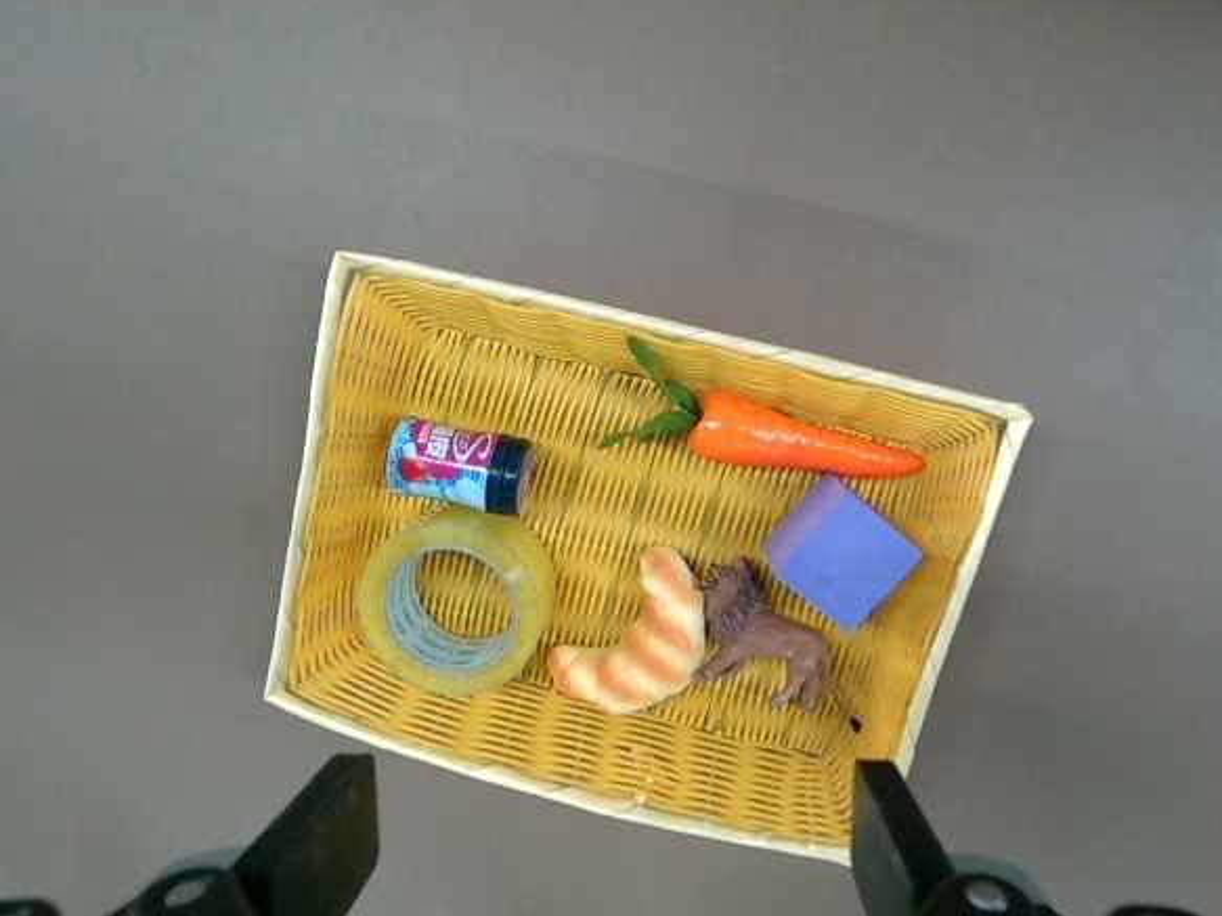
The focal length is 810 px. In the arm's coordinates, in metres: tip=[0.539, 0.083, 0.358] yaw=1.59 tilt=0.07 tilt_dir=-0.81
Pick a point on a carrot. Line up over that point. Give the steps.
Carrot: pixel (734, 428)
Going straight down, the gripper lands at: (681, 487)
Error right in the image ≈ 0.032 m
Error up in the image ≈ 0.040 m
Image right, in the arm's axes = (cos(yaw), sin(yaw)) = (cos(1.59), sin(1.59)) = (-0.019, 1.000)
Image up, in the arm's axes = (-sin(yaw), cos(yaw)) = (-1.000, -0.019)
Move = error right × image right + error up × image up = 0.032 × (-0.019, 1.000) + 0.040 × (-1.000, -0.019) = (-0.041, 0.031) m
New position = tip + move = (0.539, 0.083) + (-0.041, 0.031) = (0.498, 0.114) m
Length of the move = √((-0.041)² + 0.031²) = 0.051 m
Already lined up (within 0.02 m)? 0.051 ≥ 0.02, so no
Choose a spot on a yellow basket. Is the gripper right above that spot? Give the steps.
Yellow basket: pixel (468, 353)
Going straight down, the gripper lands at: (681, 487)
Error right in the image ≈ -0.132 m
Error up in the image ≈ 0.085 m
Image right, in the arm's axes = (cos(yaw), sin(yaw)) = (cos(1.59), sin(1.59)) = (-0.019, 1.000)
Image up, in the arm's axes = (-sin(yaw), cos(yaw)) = (-1.000, -0.019)
Move = error right × image right + error up × image up = -0.132 × (-0.019, 1.000) + 0.085 × (-1.000, -0.019) = (-0.082, -0.134) m
New position = tip + move = (0.539, 0.083) + (-0.082, -0.134) = (0.457, -0.051) m
Length of the move = √((-0.082)² + (-0.134)²) = 0.157 m
Lined up (within 0.02 m)? 0.157 ≥ 0.02, so no
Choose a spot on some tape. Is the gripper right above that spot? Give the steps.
Tape: pixel (445, 663)
Going straight down, the gripper lands at: (681, 487)
Error right in the image ≈ -0.147 m
Error up in the image ≈ -0.105 m
Image right, in the arm's axes = (cos(yaw), sin(yaw)) = (cos(1.59), sin(1.59)) = (-0.019, 1.000)
Image up, in the arm's axes = (-sin(yaw), cos(yaw)) = (-1.000, -0.019)
Move = error right × image right + error up × image up = -0.147 × (-0.019, 1.000) + (-0.105) × (-1.000, -0.019) = (0.108, -0.145) m
New position = tip + move = (0.539, 0.083) + (0.108, -0.145) = (0.647, -0.062) m
Length of the move = √(0.108² + (-0.145)²) = 0.181 m
Lined up (within 0.02 m)? 0.181 ≥ 0.02, so no
